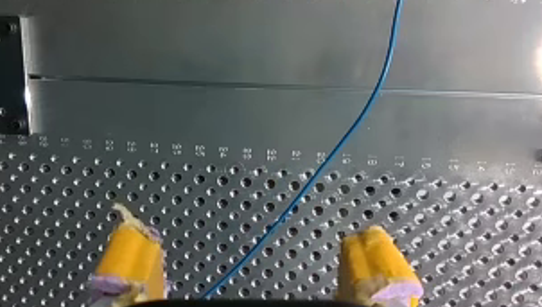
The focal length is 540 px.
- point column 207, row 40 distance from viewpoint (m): 0.423
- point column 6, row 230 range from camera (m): 0.487
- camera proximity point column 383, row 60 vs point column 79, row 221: point column 383, row 60
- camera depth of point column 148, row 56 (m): 0.432
